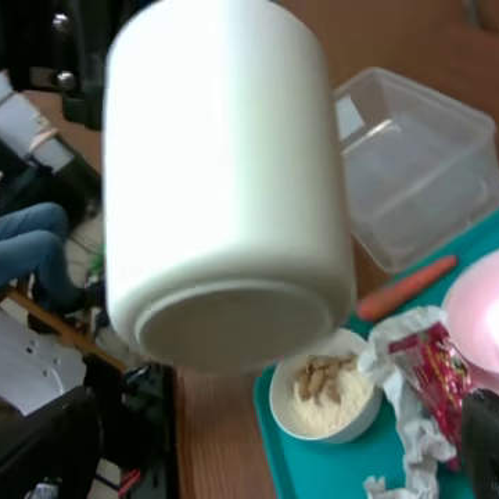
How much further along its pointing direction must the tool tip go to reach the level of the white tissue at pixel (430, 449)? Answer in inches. ~7.1 inches.
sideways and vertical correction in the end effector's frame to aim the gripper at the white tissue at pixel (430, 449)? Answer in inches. 4.6 inches right, 8.6 inches down.
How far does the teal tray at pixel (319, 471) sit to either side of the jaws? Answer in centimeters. 3.7 centimeters right.
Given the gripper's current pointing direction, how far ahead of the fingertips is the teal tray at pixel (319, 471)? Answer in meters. ~0.235 meters.
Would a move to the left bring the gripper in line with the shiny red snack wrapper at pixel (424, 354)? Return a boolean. False
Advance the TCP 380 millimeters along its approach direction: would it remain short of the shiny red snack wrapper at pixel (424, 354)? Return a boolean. False
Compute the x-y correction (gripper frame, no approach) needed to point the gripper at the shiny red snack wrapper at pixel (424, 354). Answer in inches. 5.0 inches right, 7.1 inches down.
